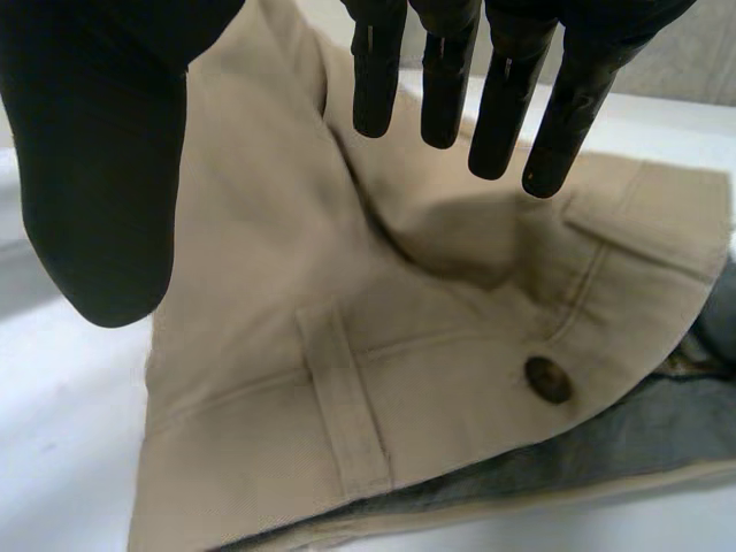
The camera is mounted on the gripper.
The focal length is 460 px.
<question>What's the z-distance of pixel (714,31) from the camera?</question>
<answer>Approx. 57.0 centimeters</answer>
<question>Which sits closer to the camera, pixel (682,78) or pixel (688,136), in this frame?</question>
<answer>Pixel (688,136)</answer>
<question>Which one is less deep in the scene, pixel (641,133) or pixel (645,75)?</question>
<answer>Pixel (641,133)</answer>
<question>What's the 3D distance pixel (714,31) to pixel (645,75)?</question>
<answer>Approx. 8.5 centimeters</answer>
